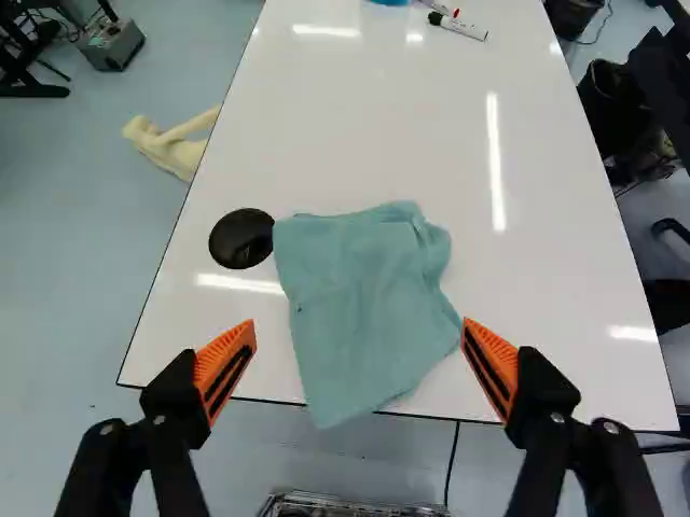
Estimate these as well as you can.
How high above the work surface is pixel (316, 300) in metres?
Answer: 0.028 meters
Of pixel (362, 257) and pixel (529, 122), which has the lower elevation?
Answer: pixel (529, 122)
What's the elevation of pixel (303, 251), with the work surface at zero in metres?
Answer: 0.032 meters
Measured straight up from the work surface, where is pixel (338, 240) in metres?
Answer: 0.033 meters
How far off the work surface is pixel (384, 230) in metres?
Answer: 0.039 meters
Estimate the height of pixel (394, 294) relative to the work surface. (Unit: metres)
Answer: 0.041 meters
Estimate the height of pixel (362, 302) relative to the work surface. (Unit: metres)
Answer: 0.036 meters
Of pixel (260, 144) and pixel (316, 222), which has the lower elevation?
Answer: pixel (260, 144)
